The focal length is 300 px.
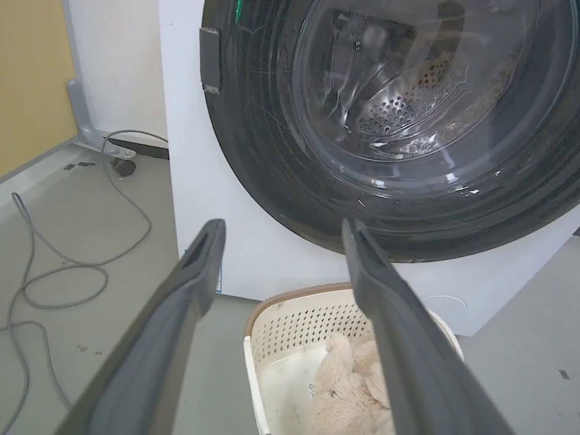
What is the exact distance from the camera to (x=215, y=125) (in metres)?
0.345

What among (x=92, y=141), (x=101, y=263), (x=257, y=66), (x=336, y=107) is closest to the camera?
(x=257, y=66)

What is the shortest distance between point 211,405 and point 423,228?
42.7cm

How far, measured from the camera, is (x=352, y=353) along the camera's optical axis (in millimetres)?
473

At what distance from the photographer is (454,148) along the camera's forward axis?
418 mm

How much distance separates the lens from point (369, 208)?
1.375ft

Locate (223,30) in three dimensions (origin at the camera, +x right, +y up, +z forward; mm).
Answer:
(-65, 183, 283)

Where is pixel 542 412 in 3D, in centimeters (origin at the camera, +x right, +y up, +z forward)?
(47.5, -36.7, 53.2)

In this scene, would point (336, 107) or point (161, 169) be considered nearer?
point (336, 107)

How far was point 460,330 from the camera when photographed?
0.594 metres

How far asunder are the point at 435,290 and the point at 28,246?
0.873m

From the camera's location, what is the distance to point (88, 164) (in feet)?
3.103

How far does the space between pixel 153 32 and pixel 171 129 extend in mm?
599

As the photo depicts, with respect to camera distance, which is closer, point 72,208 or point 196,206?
point 196,206

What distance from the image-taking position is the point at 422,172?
0.431 meters

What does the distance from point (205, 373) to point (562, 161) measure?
0.603m

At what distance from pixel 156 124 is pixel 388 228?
2.799 ft

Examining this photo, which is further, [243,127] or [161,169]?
[161,169]

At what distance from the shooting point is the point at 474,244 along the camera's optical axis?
16.17 inches

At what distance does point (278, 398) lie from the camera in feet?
1.595

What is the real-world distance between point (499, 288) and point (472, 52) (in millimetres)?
392

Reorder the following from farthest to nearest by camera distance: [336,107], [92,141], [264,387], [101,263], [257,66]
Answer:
[92,141]
[101,263]
[264,387]
[336,107]
[257,66]

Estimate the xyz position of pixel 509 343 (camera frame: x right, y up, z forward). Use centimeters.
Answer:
(48.5, -28.0, 64.1)
